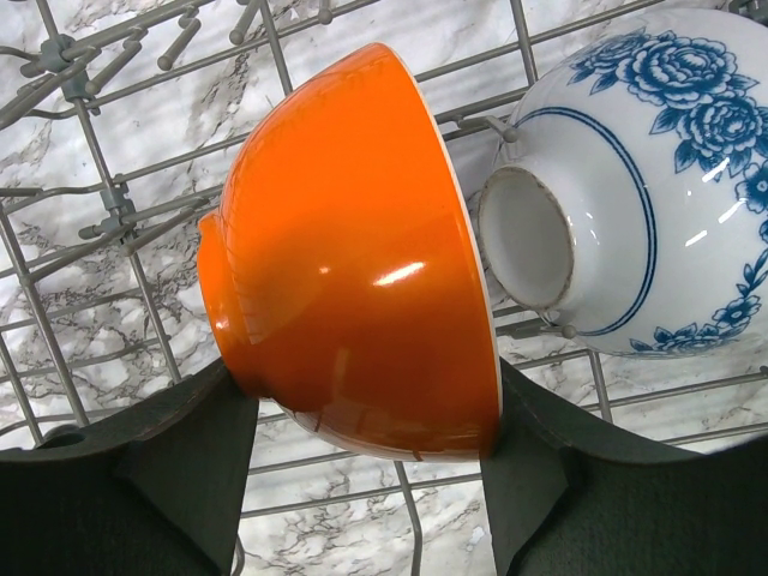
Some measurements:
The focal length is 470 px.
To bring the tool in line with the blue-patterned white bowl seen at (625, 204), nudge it right.
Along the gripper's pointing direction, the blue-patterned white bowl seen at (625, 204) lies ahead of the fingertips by 1.5cm.
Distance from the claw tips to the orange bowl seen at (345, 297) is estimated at 5.4cm.
